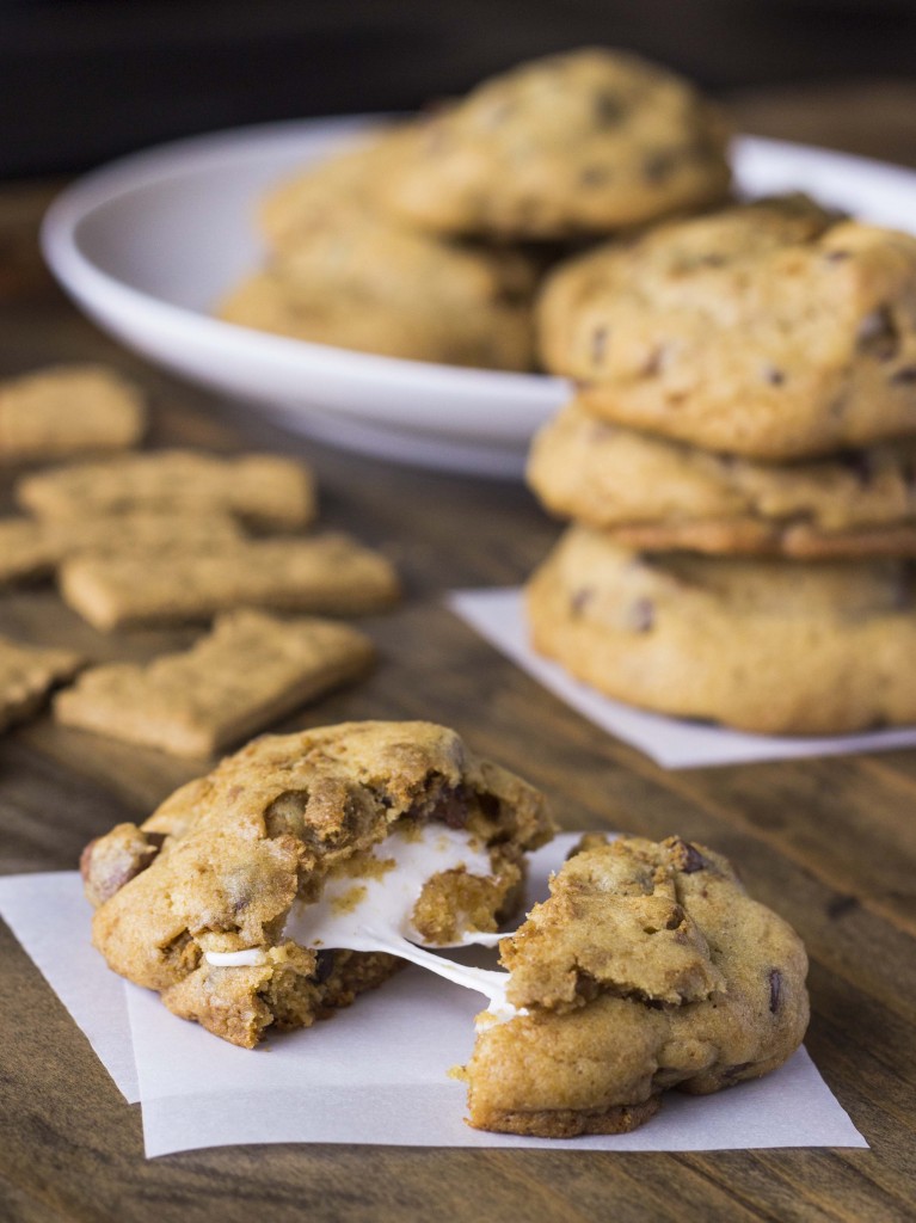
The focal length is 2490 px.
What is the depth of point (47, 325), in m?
0.68
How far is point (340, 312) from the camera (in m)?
0.57
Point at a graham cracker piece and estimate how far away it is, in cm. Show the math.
Location: (231, 581)
Edge pixels: (61, 591), (394, 571)
Apparent size = √((394 − 61)² + (591 − 571)²) = 334 px
True size ≈ 6.8 cm
Distance = focal length × true size ÷ apparent size = 2490 × 6.8 ÷ 334 = 50.7 cm
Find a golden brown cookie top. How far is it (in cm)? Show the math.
Location: (564, 151)
Edge pixels: (386, 177), (725, 126)
Apparent size = √((725 − 386)² + (177 − 126)²) = 343 px
True size ≈ 7.6 cm
Distance = focal length × true size ÷ apparent size = 2490 × 7.6 ÷ 343 = 55.2 cm
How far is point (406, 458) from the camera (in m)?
0.59
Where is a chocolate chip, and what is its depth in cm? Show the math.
Location: (116, 860)
Edge pixels: (86, 885), (160, 833)
Apparent size = √((160 − 86)² + (885 − 833)²) = 90 px
True size ≈ 1.4 cm
Distance = focal length × true size ÷ apparent size = 2490 × 1.4 ÷ 90 = 38.7 cm
